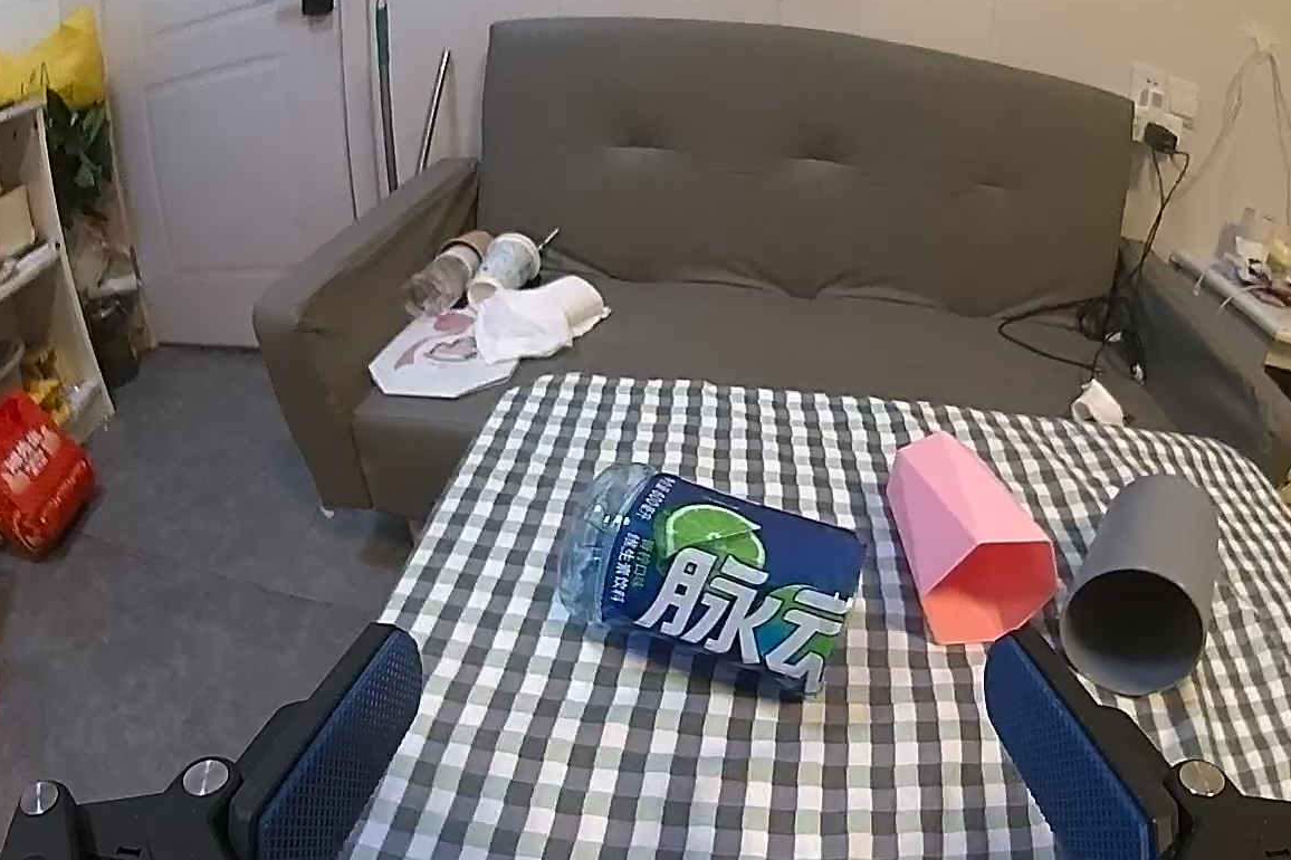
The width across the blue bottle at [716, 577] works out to 6.2cm.
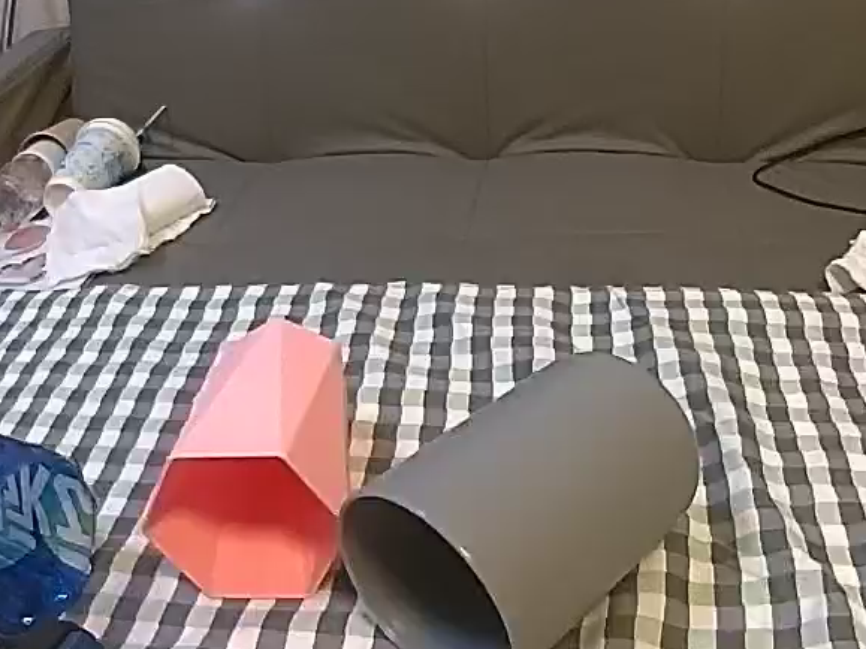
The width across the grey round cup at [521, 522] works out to 6.5cm.
